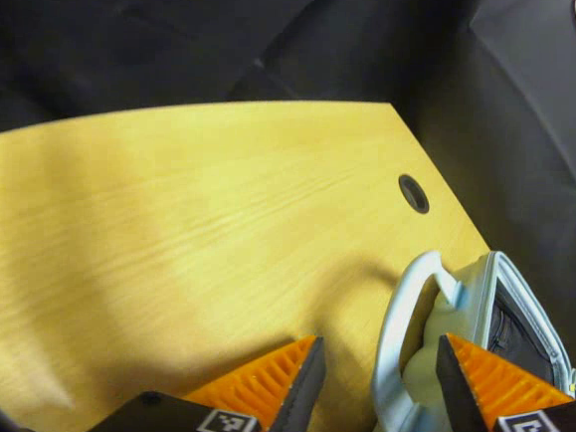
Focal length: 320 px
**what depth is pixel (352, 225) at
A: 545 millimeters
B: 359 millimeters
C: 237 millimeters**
C

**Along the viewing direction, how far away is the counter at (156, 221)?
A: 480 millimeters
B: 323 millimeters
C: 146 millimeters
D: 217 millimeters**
C

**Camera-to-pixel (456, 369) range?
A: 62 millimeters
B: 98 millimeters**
B

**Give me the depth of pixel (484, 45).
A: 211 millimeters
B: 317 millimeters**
B

